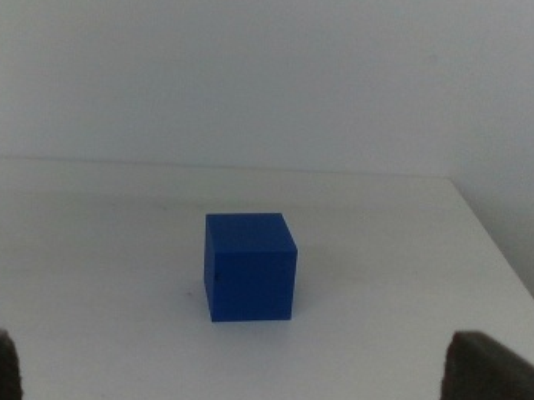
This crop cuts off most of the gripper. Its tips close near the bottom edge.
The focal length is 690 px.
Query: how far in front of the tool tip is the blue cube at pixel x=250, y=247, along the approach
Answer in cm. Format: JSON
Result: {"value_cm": 27.8}
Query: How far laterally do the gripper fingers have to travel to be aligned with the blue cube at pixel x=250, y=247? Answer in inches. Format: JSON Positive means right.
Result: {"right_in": 1.0}
